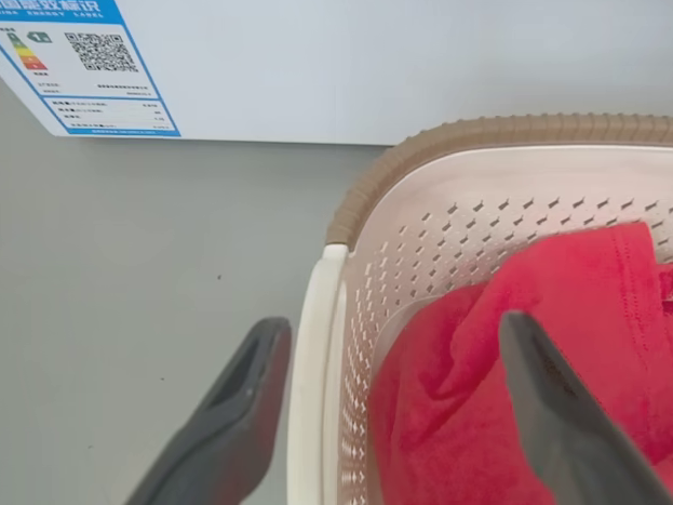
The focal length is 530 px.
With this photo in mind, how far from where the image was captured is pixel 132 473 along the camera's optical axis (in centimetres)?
33.6

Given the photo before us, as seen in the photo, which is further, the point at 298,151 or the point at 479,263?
the point at 298,151

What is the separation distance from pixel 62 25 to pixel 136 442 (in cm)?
24.8

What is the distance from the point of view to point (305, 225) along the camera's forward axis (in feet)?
1.306

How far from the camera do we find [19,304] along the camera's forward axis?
38.5 centimetres

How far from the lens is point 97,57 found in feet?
1.113

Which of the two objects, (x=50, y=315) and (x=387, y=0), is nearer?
(x=387, y=0)

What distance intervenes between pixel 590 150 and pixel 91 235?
340mm

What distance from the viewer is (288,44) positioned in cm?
31.4

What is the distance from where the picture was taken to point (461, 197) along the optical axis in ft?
0.847

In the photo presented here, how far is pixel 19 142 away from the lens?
0.438 m

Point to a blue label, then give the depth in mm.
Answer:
[64, 62], 344 mm

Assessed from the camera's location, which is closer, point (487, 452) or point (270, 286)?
point (487, 452)

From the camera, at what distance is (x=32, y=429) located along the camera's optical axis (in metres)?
0.346

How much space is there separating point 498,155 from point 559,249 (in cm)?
8.0

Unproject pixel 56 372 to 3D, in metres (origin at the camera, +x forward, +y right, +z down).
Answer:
(0.364, -0.181, 0.079)

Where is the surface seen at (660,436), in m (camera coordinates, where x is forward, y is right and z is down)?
(0.230, 0.156, 0.088)

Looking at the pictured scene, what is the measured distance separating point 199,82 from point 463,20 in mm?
169
